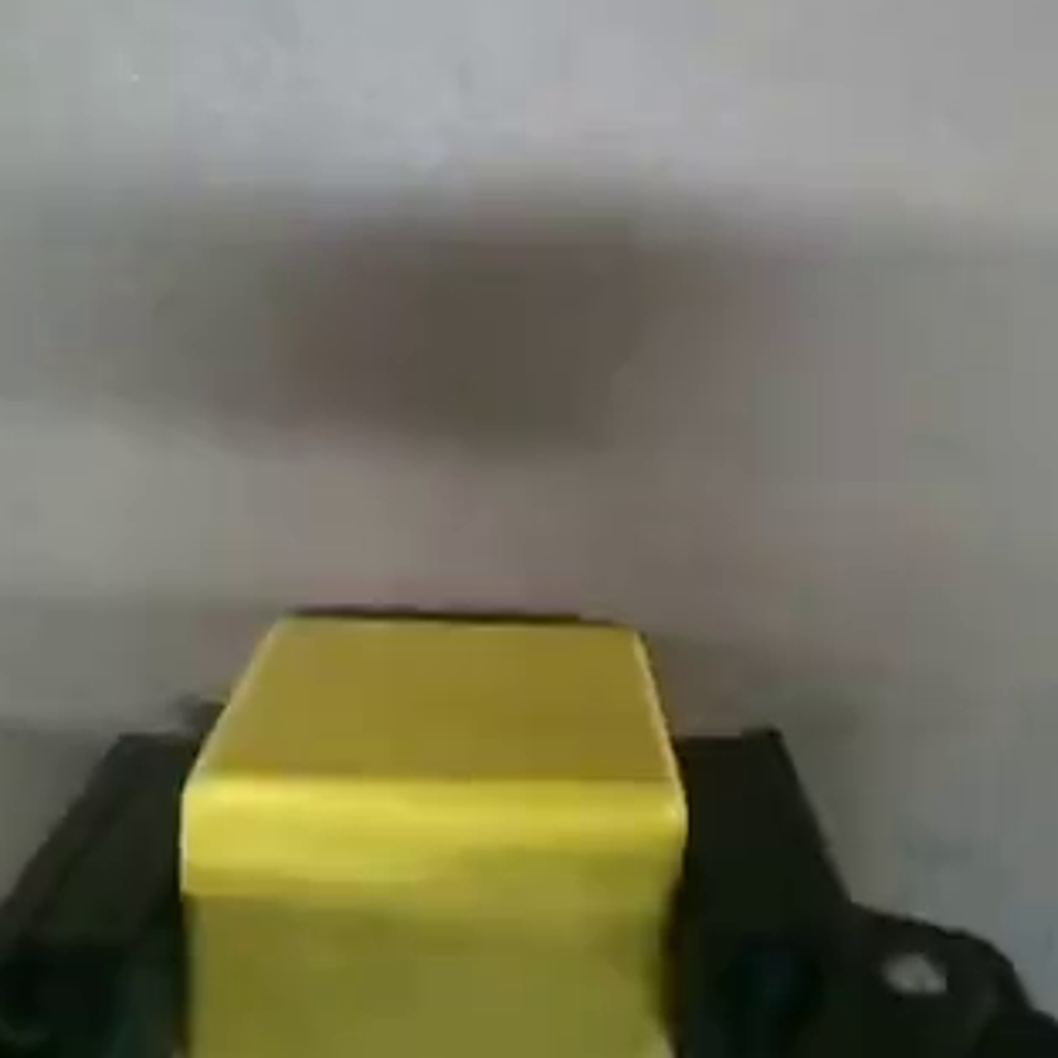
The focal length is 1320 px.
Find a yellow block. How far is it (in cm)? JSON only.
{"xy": [432, 849], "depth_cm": 12.0}
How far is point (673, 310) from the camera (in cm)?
17.5
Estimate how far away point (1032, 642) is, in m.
0.182
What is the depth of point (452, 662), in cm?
15.7
